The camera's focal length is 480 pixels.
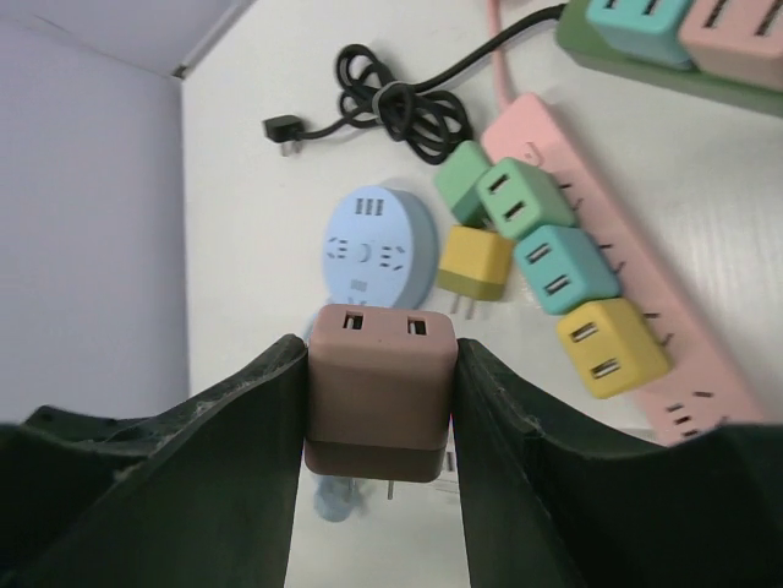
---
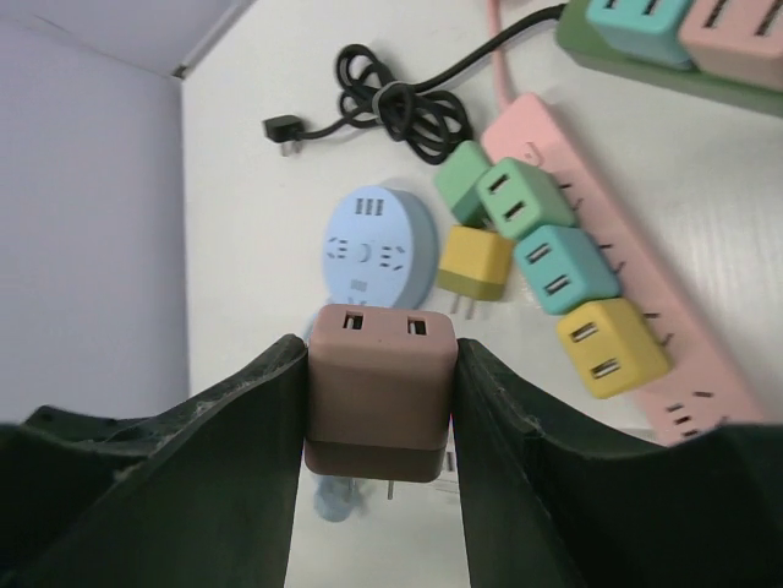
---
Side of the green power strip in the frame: right.
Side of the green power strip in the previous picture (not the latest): right.
